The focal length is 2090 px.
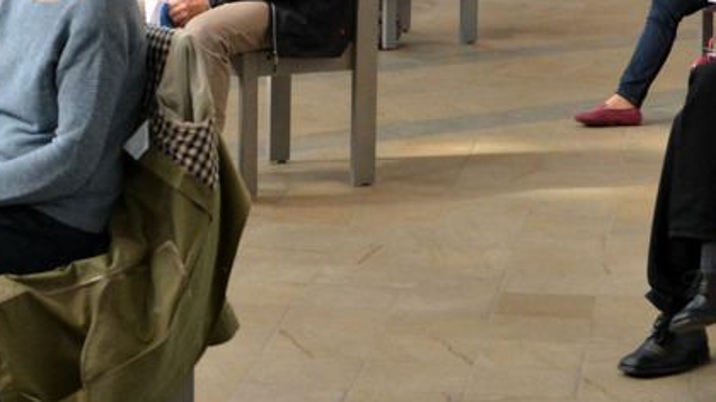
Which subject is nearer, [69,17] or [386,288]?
[69,17]

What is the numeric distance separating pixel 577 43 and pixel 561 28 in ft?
1.62

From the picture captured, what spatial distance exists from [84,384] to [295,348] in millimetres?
1370

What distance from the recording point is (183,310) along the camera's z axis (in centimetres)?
357

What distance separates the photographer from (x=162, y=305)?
3.56 metres

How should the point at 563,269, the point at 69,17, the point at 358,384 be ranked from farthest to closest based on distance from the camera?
the point at 563,269 → the point at 358,384 → the point at 69,17

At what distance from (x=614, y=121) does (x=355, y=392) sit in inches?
129

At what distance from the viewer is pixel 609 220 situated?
6.19 meters

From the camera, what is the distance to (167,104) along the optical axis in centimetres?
365

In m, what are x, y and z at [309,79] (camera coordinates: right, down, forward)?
(-0.20, -0.50, 8.60)

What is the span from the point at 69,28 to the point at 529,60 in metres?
5.64

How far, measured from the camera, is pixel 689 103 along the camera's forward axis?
4711 mm

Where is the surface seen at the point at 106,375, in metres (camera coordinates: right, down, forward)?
(-0.42, 0.30, 3.52)

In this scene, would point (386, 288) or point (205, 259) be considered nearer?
point (205, 259)

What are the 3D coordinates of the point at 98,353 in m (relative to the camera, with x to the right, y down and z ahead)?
(-0.44, 0.26, 3.52)

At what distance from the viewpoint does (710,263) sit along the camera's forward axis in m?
4.70

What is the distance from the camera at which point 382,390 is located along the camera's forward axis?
4.56 metres

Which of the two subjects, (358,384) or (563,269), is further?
(563,269)

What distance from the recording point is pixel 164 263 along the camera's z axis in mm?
3602

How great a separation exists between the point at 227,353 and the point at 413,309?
1.95ft

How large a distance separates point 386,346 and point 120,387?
4.71ft

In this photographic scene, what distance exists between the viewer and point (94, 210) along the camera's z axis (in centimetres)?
369

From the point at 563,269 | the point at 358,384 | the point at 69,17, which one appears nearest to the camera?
the point at 69,17
